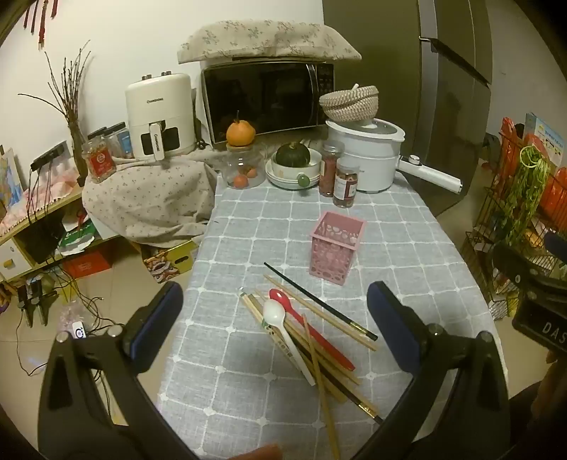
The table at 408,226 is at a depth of 45.7 cm.
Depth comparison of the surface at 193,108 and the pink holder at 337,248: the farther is the surface at 193,108.
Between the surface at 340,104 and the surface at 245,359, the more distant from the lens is the surface at 340,104.
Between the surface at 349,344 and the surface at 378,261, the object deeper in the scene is the surface at 378,261.
